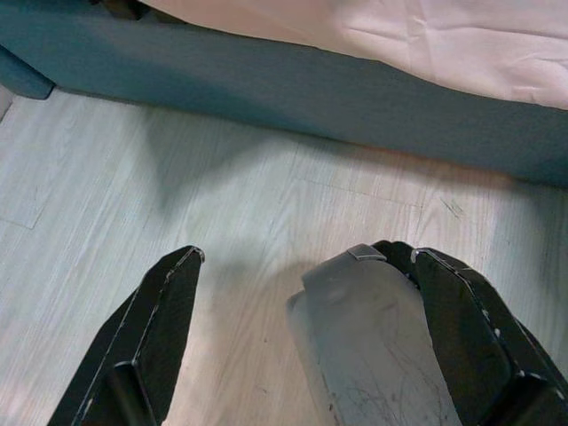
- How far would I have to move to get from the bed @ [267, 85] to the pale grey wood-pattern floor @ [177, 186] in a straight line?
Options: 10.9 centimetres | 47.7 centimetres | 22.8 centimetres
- 22.8 centimetres
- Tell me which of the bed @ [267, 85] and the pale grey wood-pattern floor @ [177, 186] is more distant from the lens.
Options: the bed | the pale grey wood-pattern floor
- the pale grey wood-pattern floor
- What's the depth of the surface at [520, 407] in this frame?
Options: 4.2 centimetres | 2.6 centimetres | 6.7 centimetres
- 6.7 centimetres
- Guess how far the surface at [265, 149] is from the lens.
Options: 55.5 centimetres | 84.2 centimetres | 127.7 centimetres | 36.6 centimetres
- 55.5 centimetres
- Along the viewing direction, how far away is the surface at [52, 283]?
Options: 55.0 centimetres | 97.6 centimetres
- 55.0 centimetres
